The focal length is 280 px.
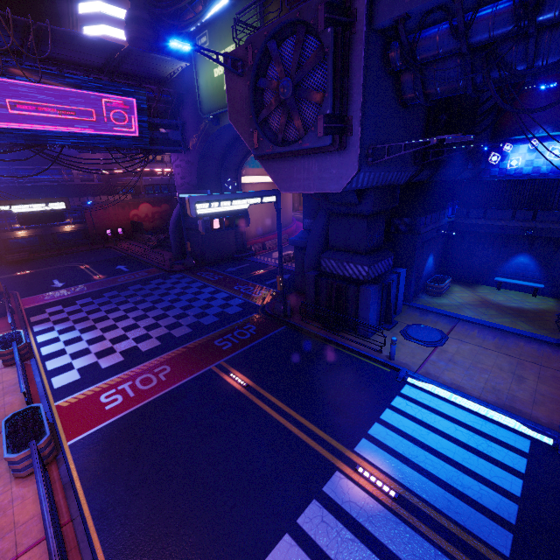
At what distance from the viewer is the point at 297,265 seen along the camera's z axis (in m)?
19.6

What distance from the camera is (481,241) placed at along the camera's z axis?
19172 mm

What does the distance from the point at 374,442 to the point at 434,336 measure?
7.23 m

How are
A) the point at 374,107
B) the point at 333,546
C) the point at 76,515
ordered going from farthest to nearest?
1. the point at 374,107
2. the point at 76,515
3. the point at 333,546

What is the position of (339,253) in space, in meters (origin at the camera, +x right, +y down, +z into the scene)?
(3.13, -1.41, 14.83)

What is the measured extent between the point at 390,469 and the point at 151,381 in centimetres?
959

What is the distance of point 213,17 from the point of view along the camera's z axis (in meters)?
18.8

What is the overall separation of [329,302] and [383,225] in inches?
195

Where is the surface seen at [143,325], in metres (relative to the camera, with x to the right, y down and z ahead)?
(-8.24, 2.73, 16.95)

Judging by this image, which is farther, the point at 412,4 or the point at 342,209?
the point at 342,209

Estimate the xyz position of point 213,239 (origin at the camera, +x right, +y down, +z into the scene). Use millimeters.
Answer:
(-6892, -4189, 28828)

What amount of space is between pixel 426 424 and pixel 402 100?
11.9 m

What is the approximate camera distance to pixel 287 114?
416 inches

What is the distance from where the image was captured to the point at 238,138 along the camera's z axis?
24.9 metres

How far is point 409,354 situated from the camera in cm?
1269

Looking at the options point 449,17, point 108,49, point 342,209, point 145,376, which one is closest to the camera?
point 449,17

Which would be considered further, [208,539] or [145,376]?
[145,376]

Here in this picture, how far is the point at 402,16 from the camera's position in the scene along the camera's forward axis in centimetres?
819

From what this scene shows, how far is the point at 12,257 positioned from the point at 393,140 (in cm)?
4233

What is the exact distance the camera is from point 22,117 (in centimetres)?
1781

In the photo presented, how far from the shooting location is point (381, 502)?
7.18 m

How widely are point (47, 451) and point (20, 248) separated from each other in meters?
40.2
